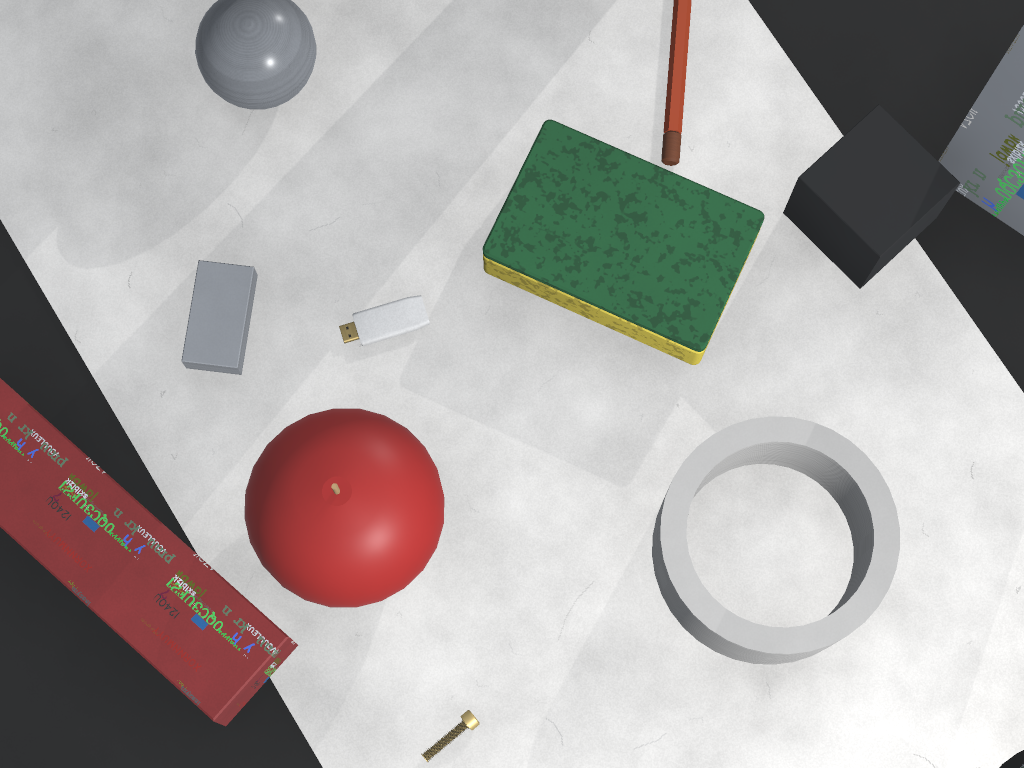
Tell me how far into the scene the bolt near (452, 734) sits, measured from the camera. Approx. 0.803 m.
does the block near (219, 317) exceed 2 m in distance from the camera No.
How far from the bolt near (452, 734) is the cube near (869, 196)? Approx. 0.286 m.
